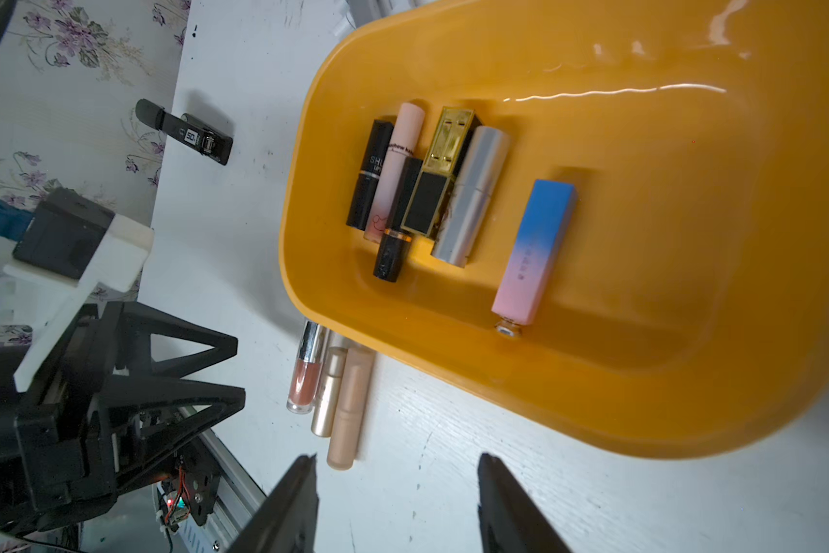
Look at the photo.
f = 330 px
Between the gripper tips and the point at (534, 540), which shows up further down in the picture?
the point at (534, 540)

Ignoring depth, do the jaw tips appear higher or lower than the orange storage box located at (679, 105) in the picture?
lower

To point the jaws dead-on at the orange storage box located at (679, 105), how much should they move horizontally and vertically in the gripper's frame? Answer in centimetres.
13.4 to the right, 9.1 up

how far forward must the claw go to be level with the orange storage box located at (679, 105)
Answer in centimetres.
11.1

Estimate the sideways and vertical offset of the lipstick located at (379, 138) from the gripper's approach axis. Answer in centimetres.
1.0 to the left, 7.3 up

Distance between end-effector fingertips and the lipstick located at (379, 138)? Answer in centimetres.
20.6

